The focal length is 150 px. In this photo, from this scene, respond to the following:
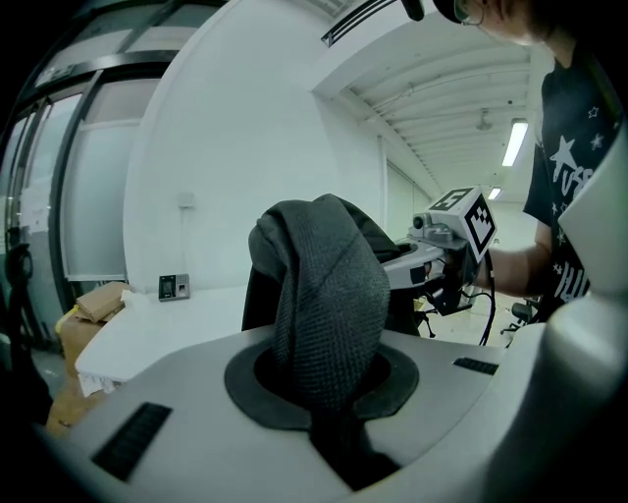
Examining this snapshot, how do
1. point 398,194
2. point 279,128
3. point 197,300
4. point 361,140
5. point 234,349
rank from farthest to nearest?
point 398,194 > point 361,140 > point 279,128 > point 197,300 > point 234,349

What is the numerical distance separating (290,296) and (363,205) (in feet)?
5.589

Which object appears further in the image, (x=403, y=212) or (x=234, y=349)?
(x=403, y=212)

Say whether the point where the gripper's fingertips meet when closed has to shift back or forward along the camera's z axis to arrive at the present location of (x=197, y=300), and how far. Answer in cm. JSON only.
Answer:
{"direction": "forward", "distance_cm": 51.1}

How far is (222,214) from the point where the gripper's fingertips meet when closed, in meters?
0.954

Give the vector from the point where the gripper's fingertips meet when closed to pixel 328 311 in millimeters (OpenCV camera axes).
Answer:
(-2, -25, -45)

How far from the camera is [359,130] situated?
1445 millimetres

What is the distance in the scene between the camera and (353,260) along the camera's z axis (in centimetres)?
7.9

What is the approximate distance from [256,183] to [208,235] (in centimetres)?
45.9

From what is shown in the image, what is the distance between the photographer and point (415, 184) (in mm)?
2880

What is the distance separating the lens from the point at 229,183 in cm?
80.8

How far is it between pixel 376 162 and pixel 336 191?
928 millimetres

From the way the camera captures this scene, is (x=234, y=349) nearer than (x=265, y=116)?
Yes

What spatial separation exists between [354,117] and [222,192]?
1713mm

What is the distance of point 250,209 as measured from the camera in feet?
3.002

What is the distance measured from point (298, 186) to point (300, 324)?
1.169 m

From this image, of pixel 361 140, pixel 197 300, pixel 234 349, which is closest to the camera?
pixel 234 349

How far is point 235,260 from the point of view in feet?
2.947

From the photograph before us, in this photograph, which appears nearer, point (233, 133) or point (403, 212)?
point (233, 133)

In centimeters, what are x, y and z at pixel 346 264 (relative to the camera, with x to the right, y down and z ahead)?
(1.7, 0.7, 7.7)

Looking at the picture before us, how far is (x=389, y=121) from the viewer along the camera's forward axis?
156.4 cm

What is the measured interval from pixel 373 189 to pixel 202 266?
1.888 meters

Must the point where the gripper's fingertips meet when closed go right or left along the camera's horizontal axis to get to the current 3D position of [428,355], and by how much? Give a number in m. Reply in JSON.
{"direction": "right", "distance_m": 0.048}

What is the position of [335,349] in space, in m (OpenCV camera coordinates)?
(0.009, 0.044, 0.059)

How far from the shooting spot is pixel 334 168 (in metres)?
1.281

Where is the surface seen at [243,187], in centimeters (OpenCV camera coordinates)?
(-46.3, -41.5, 86.7)

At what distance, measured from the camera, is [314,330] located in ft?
0.208
